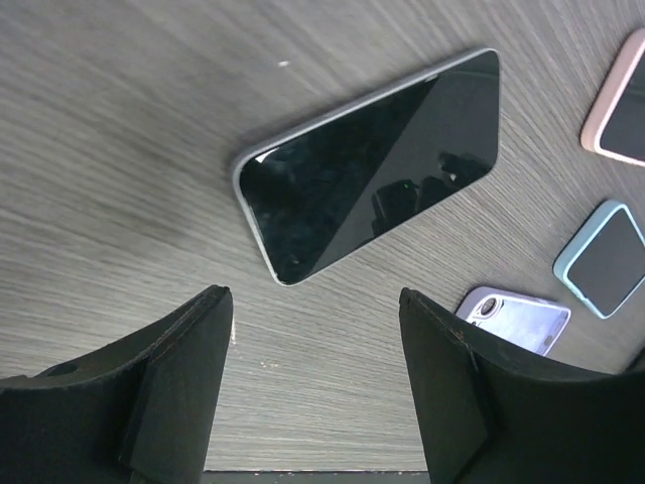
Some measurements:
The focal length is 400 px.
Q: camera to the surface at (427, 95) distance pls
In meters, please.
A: That's 0.183 m.
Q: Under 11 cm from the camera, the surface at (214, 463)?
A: no
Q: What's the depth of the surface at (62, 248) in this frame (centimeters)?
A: Maybe 14.6 cm.
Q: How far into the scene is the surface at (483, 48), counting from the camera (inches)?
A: About 7.5 in from the camera.
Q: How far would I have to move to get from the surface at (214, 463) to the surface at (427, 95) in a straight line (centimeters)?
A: My estimate is 24.0 cm.
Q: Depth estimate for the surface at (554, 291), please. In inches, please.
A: The camera is 13.7 in from the surface at (554, 291).
